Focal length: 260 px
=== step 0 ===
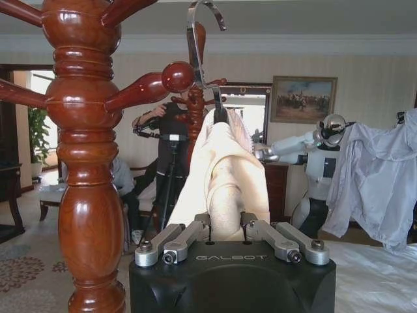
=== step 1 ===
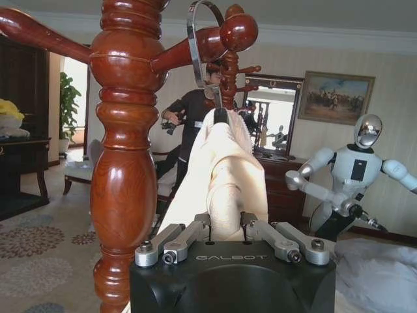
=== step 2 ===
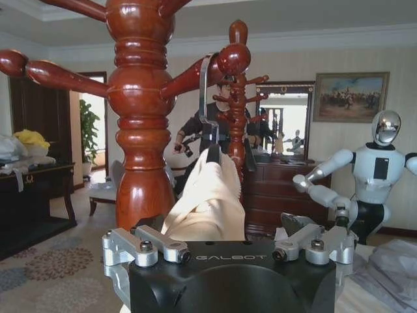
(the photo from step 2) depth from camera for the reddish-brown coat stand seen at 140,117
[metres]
0.32 metres from the camera.
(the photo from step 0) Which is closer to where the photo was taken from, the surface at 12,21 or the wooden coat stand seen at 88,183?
The wooden coat stand seen at 88,183 is nearer.
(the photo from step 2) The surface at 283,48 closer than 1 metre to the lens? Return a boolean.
False
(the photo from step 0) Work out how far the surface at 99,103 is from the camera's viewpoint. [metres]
Somewhere near 0.30 metres.
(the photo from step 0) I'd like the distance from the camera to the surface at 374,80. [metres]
About 3.26 metres from the camera.
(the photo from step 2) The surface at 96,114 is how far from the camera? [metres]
It's about 5.08 metres away.
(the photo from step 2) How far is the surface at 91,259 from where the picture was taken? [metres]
Roughly 2.47 metres.
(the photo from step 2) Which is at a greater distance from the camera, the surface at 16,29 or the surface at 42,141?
That would be the surface at 16,29.
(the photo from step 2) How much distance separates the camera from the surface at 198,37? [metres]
About 3.54 metres.
